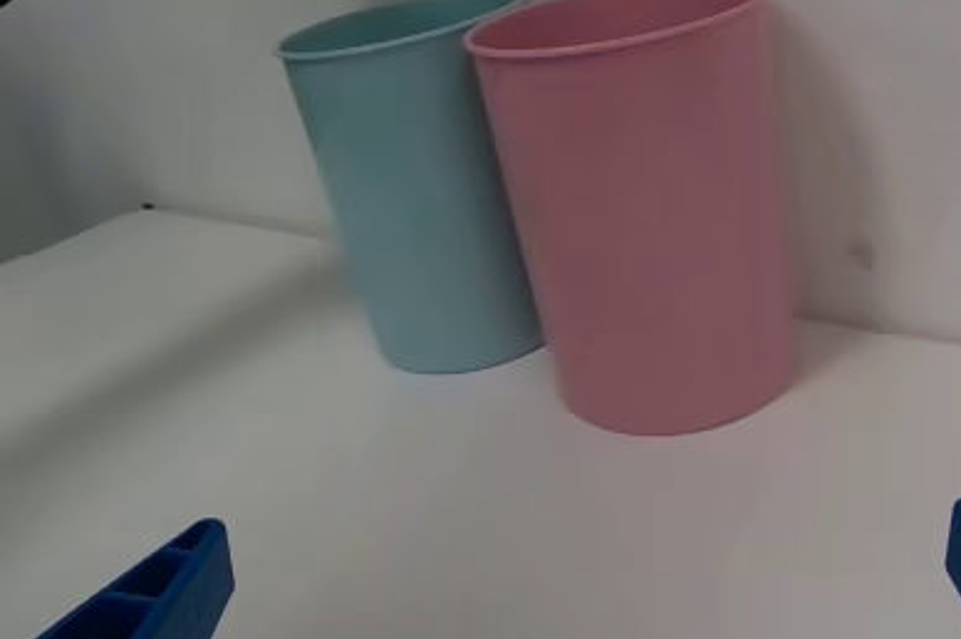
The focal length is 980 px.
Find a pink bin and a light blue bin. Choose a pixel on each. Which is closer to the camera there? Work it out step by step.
Pink bin: pixel (645, 174), depth: about 46.4 cm
Light blue bin: pixel (397, 125), depth: about 56.0 cm
Depths: 46.4 < 56.0
Answer: pink bin
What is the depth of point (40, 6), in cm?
106.2
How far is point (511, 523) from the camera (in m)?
0.497
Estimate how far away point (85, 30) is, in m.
1.022
